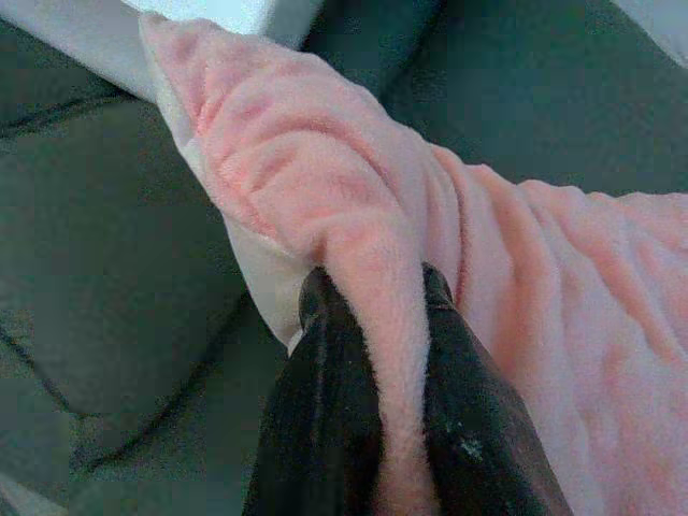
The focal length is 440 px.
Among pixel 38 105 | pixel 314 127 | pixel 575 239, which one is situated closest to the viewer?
pixel 314 127

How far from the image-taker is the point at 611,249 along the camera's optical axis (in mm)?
145

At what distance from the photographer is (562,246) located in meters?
0.14

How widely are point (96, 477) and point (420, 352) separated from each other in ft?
1.35

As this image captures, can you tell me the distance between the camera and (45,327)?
0.970 ft

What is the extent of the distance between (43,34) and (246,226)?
0.46 metres

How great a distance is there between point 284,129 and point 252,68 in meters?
0.03

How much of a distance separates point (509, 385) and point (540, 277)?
62 millimetres

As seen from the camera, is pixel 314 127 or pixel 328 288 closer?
pixel 328 288

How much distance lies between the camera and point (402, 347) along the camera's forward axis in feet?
0.20

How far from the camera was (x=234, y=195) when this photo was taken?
0.10 m

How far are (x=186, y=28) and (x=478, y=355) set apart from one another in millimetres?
128

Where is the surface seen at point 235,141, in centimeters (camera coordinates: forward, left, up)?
(10.5, 2.7, 2.9)

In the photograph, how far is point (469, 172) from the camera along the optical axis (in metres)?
0.13

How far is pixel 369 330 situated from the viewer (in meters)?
0.07

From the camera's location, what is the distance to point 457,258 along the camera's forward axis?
0.376ft

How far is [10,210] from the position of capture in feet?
1.00

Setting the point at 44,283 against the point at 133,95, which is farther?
the point at 133,95

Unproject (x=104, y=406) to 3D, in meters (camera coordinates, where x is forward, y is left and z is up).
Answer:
(0.315, 0.176, -0.106)

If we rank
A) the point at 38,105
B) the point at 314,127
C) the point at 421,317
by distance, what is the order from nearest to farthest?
the point at 421,317 → the point at 314,127 → the point at 38,105

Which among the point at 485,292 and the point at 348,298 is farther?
the point at 485,292

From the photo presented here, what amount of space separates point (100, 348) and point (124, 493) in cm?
14.7

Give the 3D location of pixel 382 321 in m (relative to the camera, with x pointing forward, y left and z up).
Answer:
(0.065, -0.005, -0.009)
